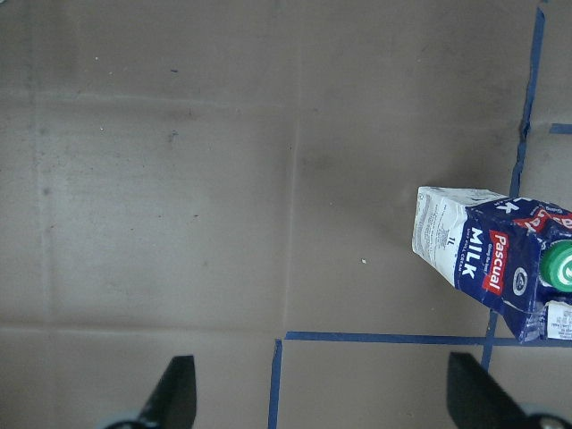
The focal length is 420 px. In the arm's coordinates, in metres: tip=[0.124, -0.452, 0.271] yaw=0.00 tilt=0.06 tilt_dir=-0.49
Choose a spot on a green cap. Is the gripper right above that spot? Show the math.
Green cap: at (557, 259)
Spot straight below the gripper: (288, 237)
Error right in the picture ≈ 0.155 m
Error up in the picture ≈ 0.015 m (as if seen from straight overhead; perspective puts the point's pixel below the landing spot)
Picture right, in the arm's axes = (cos(yaw), sin(yaw)) = (cos(0.00), sin(0.00)) = (1.000, 0.000)
Picture up, in the arm's axes = (-sin(yaw), cos(yaw)) = (0.000, 1.000)
Move = error right × picture right + error up × picture up = 0.155 × (1.000, 0.000) + 0.015 × (0.000, 1.000) = (0.155, 0.015) m
New position = tip + move = (0.124, -0.452) + (0.155, 0.015) = (0.279, -0.437) m
Length of the move = √(0.155² + 0.015²) = 0.156 m
Lined up (within 0.02 m)? 0.156 ≥ 0.02, so no
